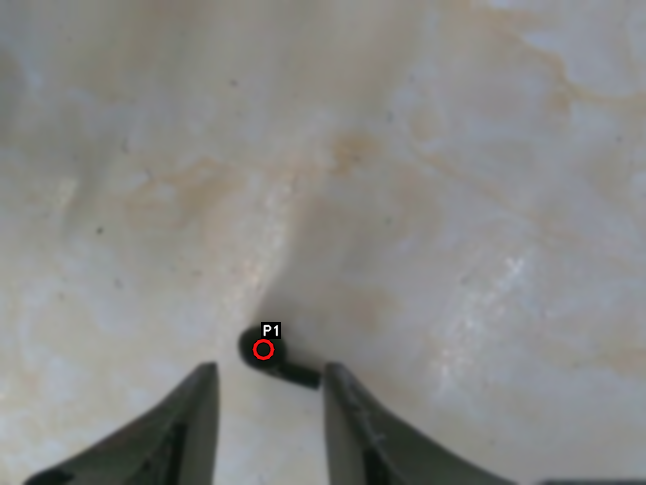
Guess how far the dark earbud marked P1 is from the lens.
Roughly 6.9 inches from the viewpoint.
